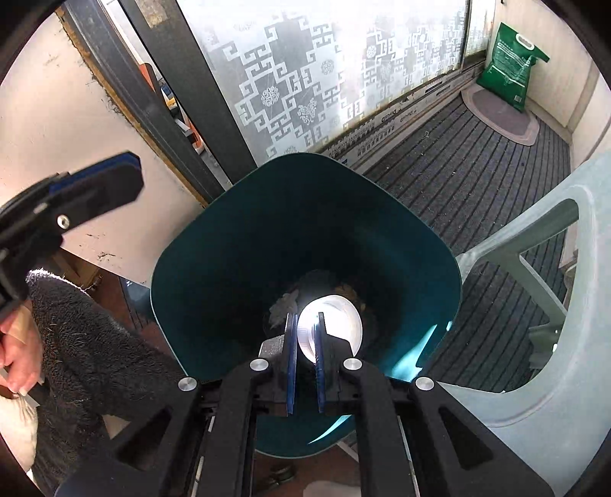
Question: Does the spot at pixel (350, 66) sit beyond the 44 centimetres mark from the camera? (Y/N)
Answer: N.

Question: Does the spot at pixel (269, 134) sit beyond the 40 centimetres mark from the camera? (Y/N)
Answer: N.

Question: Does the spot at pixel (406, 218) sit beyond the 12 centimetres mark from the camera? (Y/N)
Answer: Y.

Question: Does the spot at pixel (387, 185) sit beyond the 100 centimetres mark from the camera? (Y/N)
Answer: N.

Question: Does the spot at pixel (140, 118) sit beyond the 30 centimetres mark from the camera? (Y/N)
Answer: N.

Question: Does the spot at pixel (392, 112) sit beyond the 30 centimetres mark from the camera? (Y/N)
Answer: Y.

